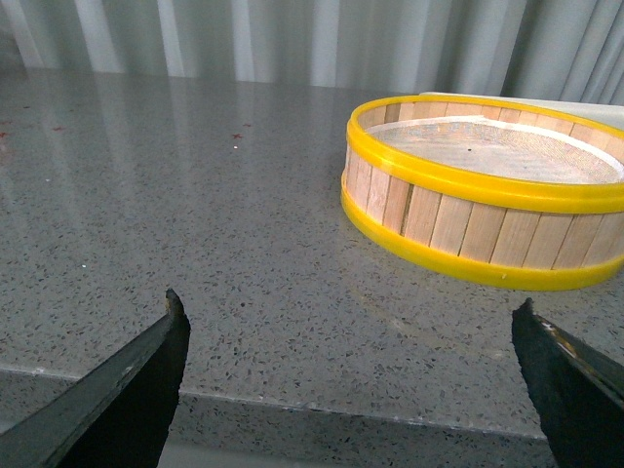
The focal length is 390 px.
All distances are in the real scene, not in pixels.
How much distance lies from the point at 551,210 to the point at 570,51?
0.649 metres

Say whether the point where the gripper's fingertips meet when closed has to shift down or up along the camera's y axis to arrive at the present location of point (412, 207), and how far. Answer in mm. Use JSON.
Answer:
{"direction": "up", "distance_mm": 41}

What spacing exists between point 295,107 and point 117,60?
415mm

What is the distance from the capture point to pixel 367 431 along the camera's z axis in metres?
0.160

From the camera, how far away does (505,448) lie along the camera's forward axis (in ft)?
0.509

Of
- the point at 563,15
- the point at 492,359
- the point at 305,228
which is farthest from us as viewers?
the point at 563,15

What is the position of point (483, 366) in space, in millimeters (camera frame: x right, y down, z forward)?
(80, 59, 179)

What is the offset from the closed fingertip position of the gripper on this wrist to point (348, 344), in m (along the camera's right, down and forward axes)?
(0.009, 0.029, 0.085)

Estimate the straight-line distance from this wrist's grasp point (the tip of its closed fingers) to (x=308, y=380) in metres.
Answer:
0.079

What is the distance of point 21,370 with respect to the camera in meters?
0.169

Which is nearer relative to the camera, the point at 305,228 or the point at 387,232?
the point at 387,232

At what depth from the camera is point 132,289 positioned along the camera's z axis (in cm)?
21.6

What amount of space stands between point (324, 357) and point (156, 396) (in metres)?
0.107

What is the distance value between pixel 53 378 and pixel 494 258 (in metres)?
0.231

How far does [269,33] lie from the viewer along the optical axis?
72.0 centimetres

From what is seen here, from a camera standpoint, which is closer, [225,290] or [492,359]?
[492,359]

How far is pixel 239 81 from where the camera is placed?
0.775 m

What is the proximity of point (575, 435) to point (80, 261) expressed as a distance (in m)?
0.252

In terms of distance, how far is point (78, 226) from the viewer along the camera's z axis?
0.893 feet

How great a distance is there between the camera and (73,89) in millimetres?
662

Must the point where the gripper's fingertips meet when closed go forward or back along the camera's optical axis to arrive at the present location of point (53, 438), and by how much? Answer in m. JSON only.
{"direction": "back", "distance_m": 0.042}

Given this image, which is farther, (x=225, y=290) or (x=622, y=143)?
(x=622, y=143)

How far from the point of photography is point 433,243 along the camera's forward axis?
0.771 feet

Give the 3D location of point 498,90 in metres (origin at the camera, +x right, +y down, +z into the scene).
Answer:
(0.352, -0.282, 0.726)

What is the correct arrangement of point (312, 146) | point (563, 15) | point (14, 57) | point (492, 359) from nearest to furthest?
1. point (492, 359)
2. point (312, 146)
3. point (563, 15)
4. point (14, 57)

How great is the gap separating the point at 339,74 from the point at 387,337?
2.175 feet

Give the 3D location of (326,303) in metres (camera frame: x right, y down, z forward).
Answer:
(0.008, 0.035, 0.212)
